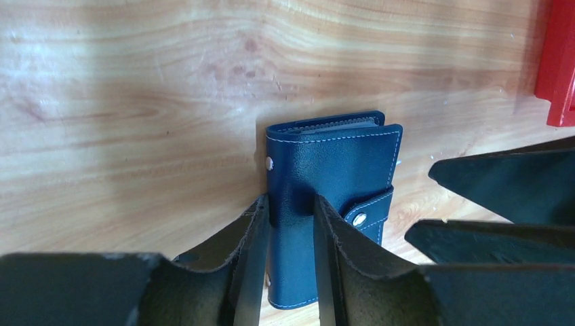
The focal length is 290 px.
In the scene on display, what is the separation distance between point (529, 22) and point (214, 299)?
0.925ft

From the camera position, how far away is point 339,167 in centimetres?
15.1

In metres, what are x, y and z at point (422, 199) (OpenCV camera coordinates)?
(0.102, 0.026, 0.230)

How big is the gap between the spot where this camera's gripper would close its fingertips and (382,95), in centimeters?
8.0

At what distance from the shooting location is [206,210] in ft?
0.451

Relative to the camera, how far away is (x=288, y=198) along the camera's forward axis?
142mm

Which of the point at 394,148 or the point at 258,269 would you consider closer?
the point at 258,269

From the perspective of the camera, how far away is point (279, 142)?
0.132m

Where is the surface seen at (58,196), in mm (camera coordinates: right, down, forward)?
(-85, 11, 105)

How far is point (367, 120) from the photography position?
0.160 meters

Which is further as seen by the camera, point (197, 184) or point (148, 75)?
point (197, 184)

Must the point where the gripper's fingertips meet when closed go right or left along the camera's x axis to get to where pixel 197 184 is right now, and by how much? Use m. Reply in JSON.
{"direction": "left", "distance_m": 0.041}

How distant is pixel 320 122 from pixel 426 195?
13.0 centimetres

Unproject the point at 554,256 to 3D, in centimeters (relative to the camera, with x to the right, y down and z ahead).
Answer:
(9.3, 3.2, 10.3)

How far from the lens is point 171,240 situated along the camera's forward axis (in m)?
0.134

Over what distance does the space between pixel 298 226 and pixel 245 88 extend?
2.88 inches

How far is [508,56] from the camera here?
218mm

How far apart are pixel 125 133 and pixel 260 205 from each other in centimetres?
5.9

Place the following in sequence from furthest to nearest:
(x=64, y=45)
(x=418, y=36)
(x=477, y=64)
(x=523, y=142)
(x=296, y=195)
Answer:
(x=523, y=142), (x=477, y=64), (x=418, y=36), (x=296, y=195), (x=64, y=45)

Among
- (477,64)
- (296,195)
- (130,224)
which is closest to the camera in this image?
(130,224)

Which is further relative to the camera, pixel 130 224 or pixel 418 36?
pixel 418 36

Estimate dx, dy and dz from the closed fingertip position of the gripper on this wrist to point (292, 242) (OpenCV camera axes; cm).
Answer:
(0.1, 2.3, 0.4)

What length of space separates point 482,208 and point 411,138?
162mm

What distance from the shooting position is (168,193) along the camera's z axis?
12.5 cm

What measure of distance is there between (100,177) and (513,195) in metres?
0.201

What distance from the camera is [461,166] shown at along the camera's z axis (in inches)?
6.62

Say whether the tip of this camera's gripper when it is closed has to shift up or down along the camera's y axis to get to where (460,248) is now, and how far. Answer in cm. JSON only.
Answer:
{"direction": "down", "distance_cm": 1.9}
